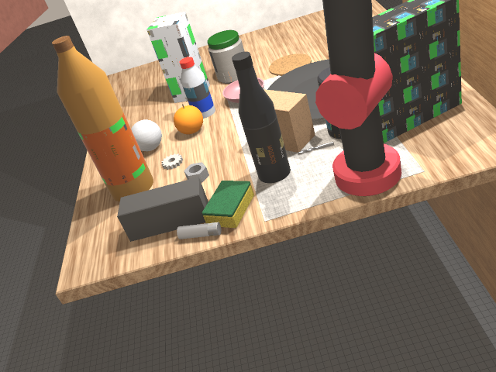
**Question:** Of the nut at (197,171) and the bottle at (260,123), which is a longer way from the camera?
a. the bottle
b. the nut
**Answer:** b. the nut

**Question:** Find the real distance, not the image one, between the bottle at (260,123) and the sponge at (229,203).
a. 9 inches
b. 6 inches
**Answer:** b. 6 inches

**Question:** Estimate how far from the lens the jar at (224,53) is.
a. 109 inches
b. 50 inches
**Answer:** b. 50 inches

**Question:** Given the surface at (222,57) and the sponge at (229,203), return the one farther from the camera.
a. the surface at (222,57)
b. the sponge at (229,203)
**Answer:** a. the surface at (222,57)

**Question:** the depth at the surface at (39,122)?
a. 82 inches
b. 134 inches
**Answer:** b. 134 inches

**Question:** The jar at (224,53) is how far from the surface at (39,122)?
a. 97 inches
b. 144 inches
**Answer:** a. 97 inches

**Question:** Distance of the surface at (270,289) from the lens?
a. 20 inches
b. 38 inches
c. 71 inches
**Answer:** c. 71 inches

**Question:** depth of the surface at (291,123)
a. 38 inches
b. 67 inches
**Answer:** a. 38 inches

